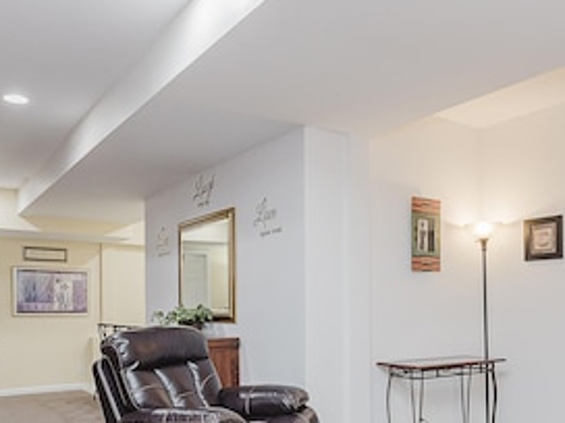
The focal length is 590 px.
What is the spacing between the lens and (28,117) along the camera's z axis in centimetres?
498

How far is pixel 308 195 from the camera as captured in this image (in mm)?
4007

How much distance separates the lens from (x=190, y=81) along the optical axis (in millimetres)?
3337

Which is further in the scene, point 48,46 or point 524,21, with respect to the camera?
point 48,46

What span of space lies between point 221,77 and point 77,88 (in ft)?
5.02

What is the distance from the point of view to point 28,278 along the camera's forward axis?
8275 millimetres

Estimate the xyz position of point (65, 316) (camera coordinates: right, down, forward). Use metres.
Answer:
(-3.03, 1.51, 8.44)

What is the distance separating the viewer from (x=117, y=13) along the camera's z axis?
130 inches

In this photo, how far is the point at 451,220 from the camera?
182 inches

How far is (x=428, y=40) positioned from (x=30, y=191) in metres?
5.55

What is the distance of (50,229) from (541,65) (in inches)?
258

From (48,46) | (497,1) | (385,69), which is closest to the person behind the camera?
(497,1)

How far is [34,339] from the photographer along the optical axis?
322 inches

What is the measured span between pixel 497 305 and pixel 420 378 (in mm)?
948

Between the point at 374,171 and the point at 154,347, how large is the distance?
1.97m

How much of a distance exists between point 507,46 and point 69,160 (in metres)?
3.88

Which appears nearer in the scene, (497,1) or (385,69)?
(497,1)

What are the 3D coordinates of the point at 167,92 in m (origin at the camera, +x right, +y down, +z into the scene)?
(-0.63, -0.64, 3.51)

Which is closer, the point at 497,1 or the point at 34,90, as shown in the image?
the point at 497,1

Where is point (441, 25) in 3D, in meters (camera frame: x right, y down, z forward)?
(0.68, -0.77, 2.64)

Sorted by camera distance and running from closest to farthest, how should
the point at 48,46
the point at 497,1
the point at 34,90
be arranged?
the point at 497,1
the point at 48,46
the point at 34,90

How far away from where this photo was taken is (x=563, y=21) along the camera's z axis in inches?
101

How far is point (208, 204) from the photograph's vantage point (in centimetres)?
531
